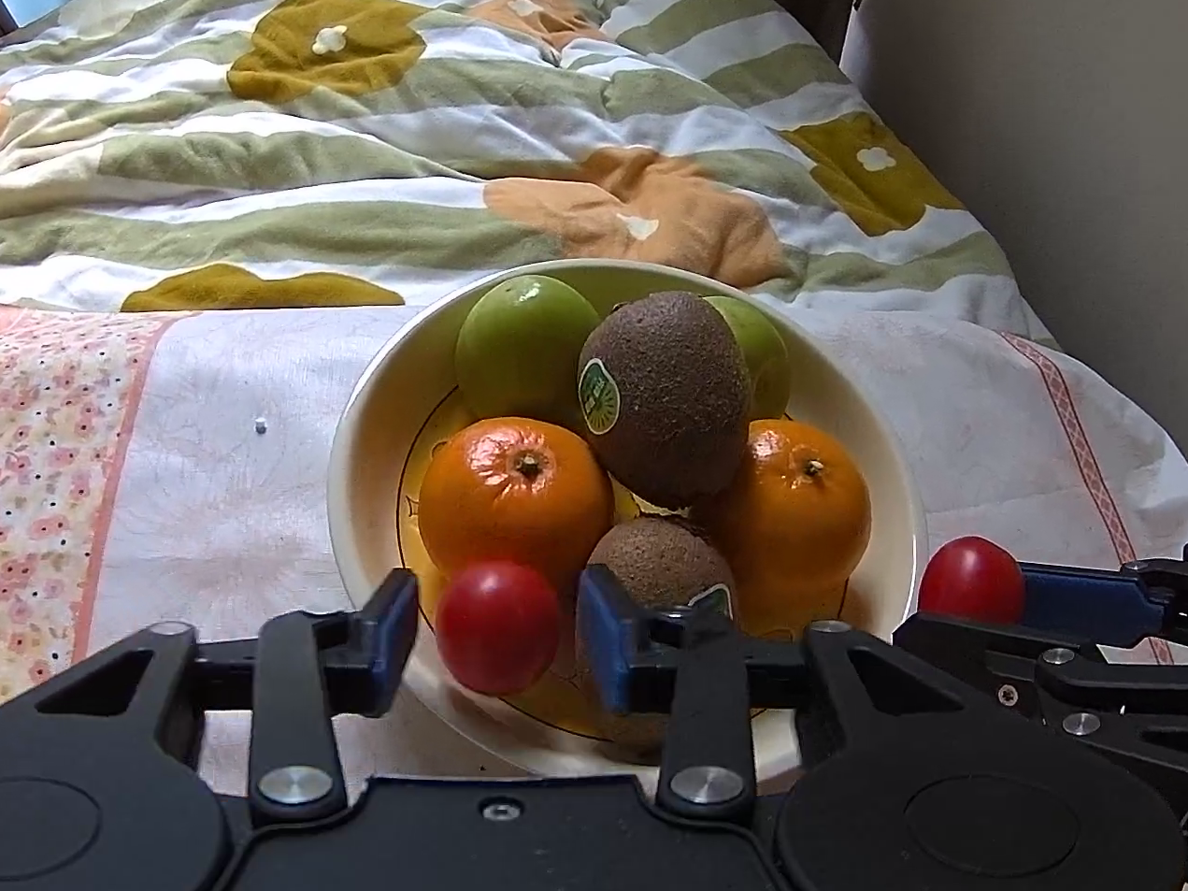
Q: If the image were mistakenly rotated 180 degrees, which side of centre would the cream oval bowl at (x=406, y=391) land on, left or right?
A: right
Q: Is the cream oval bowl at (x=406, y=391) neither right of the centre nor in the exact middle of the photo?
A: yes
